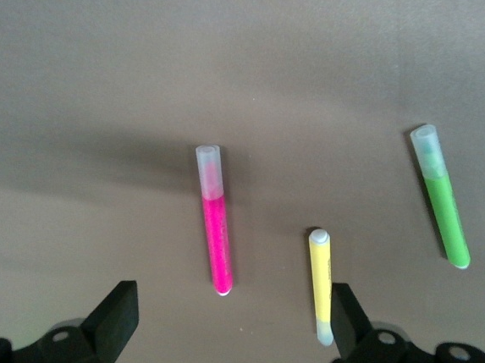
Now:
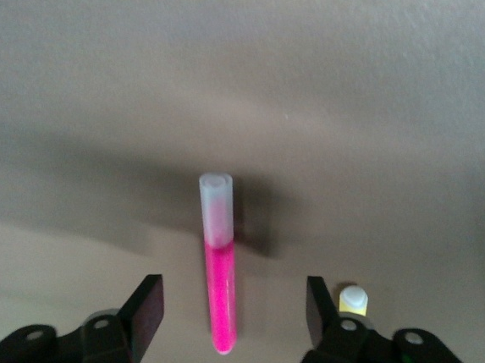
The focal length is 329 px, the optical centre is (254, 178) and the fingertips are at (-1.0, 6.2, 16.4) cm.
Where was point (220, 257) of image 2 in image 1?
[215, 209]
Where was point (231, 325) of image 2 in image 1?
[227, 268]
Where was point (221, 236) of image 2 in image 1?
[214, 192]
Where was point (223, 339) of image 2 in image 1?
[222, 282]
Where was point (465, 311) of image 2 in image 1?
[407, 246]
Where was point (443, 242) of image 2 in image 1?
[379, 188]
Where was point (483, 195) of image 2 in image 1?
[400, 147]
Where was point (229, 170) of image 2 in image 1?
[217, 142]
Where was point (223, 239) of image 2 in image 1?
[216, 195]
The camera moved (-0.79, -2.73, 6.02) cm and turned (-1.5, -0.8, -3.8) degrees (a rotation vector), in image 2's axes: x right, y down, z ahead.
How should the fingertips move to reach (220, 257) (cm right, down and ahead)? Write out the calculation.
In image 1: (215, 209)
Lens distortion: small
Corrected for the turn = (215, 209) rotated by (1.5, 0.8, 3.8) degrees = (218, 198)
Parallax in y = 198 - 257 = -59 px
Pixels from centre = 198 - 178 = 20 px
Depth = (focal length × move down - pixels from centre × move ahead) / parallax = (329 × (-2.73) - 20 × 6.02) / (-59) = (-898.17 - 120.4) / (-59) = -1018.57 / (-59) = 17.3 cm
Right of the camera = (x - centre x) × depth / focal length = (220 - 254) × 17.3 / 329 = -1.8 cm
Down from the camera = (y - centre y) × depth / focal length = (257 - 178) × 17.3 / 329 = 4.2 cm
Offset = (right, down, depth) - fingertips = (-1.8, 4.2, 17.3) - (-1.0, 6.2, 16.4) = (-0.8, -2.0, 0.9) cm
If I closed now, would that point be between the fingertips? no
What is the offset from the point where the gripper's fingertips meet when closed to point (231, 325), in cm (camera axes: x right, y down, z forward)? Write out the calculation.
In image 1: (227, 268)
Lens distortion: small
Corrected for the turn = (227, 268) rotated by (1.5, 0.8, 3.8) degrees = (226, 257)
Parallax in y = 257 - 325 = -68 px
Pixels from centre = 257 - 178 = 79 px
Depth = (focal length × move down - pixels from centre × move ahead) / parallax = (329 × (-2.73) - 79 × 6.02) / (-68) = (-898.17 - 475.58) / (-68) = -1373.75 / (-68) = 20.2 cm
Right of the camera = (x - centre x) × depth / focal length = (231 - 254) × 20.2 / 329 = -1.4 cm
Down from the camera = (y - centre y) × depth / focal length = (325 - 178) × 20.2 / 329 = 9.0 cm
Offset = (right, down, depth) - fingertips = (-1.4, 9.0, 20.2) - (-1.0, 6.2, 16.4) = (-0.4, 2.8, 3.8) cm
If I closed now, would that point be between the fingertips? no
